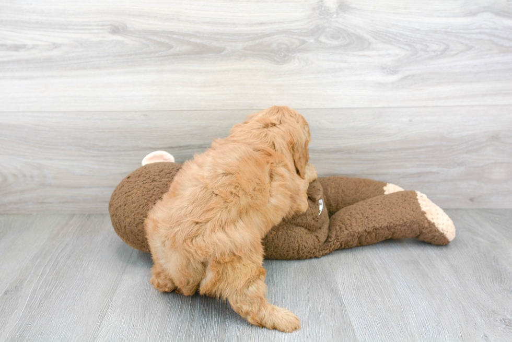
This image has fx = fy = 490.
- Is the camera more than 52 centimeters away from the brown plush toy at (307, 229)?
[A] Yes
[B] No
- [A] Yes
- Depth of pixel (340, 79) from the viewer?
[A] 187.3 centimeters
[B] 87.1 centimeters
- [B] 87.1 centimeters
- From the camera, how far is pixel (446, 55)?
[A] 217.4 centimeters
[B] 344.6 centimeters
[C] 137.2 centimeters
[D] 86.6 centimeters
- [D] 86.6 centimeters
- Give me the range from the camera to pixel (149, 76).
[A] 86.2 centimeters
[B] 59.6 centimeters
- [A] 86.2 centimeters
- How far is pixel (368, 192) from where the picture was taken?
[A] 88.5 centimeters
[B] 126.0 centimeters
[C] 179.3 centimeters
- [A] 88.5 centimeters
